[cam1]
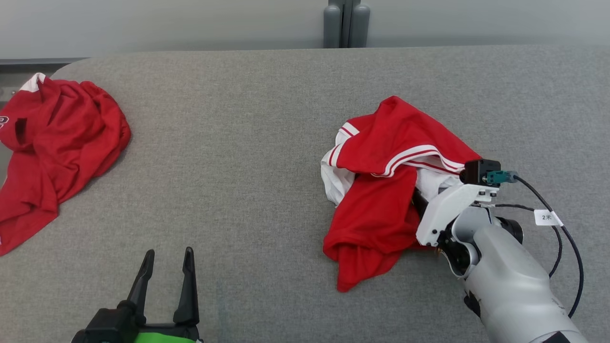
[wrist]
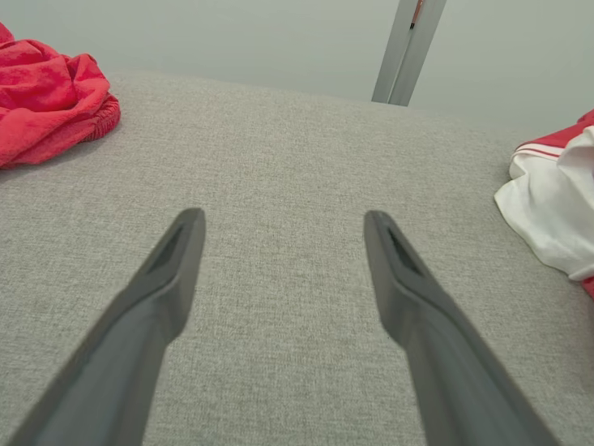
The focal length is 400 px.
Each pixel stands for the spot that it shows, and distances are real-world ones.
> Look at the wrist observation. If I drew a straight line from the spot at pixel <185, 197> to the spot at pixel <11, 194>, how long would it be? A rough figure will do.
4 inches.
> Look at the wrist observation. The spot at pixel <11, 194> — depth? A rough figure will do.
9 inches.
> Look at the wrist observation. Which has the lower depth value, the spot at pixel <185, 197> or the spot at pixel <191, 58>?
The spot at pixel <185, 197>.
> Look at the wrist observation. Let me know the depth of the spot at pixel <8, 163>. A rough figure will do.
10 inches.
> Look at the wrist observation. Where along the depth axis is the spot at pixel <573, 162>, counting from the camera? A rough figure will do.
10 inches.
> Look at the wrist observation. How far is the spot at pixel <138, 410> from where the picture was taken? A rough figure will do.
3 inches.
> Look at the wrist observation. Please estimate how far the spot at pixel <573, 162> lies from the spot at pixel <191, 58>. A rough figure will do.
26 inches.
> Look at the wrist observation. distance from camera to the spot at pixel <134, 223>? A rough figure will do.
9 inches.
